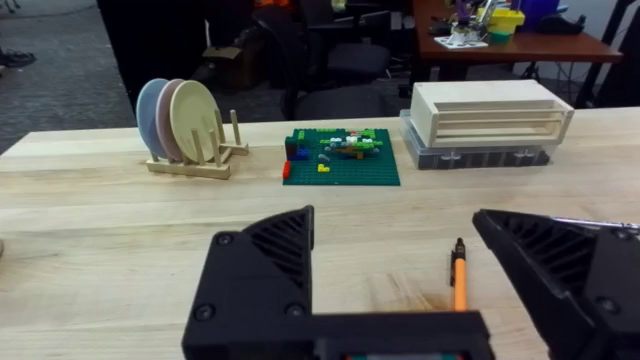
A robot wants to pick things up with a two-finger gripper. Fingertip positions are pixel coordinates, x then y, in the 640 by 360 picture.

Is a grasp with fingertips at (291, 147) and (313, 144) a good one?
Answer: Yes

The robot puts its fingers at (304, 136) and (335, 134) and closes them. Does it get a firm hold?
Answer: No

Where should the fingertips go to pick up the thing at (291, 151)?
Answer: [[276, 151], [319, 150]]

